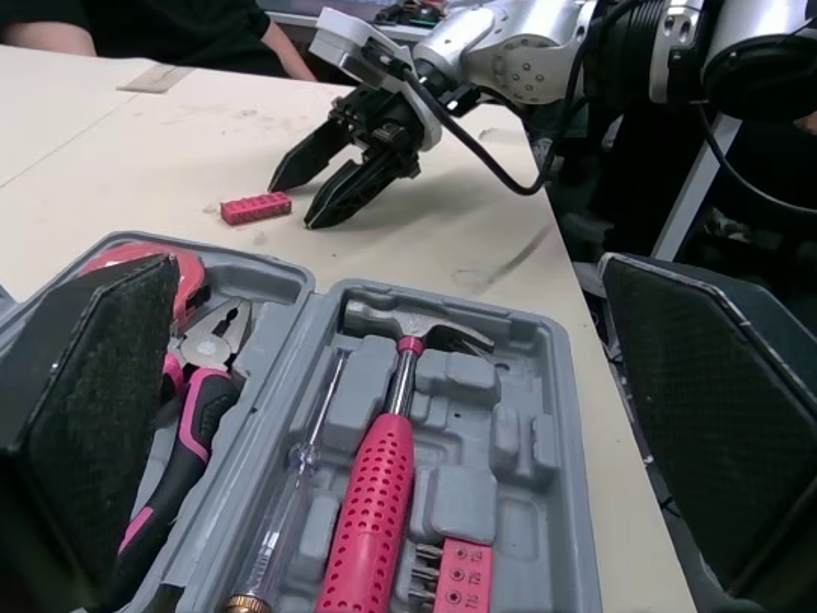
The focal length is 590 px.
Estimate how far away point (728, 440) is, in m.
0.067
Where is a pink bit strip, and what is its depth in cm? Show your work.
Location: (459, 577)
Edges: (439, 578), (491, 587)
Size in the image = sqrt((491 - 439)^2 + (587 - 578)^2) = 53 px
Actual size ≈ 1.6 cm
Depth = focal length * actual size / size in the image = 590 * 1.6 / 53 = 17.8 cm
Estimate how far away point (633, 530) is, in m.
0.228
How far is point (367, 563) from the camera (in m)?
0.180
